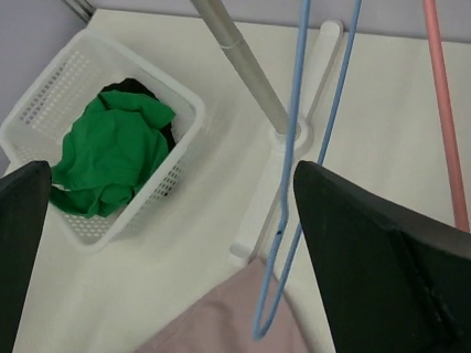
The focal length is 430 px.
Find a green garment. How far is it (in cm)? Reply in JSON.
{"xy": [114, 147], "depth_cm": 62.0}
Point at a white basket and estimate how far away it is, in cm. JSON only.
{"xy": [92, 63], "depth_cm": 80.8}
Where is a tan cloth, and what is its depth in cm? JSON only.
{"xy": [207, 340], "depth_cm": 53.9}
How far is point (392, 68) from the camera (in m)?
0.582
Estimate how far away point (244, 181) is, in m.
0.613
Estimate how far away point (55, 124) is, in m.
0.814
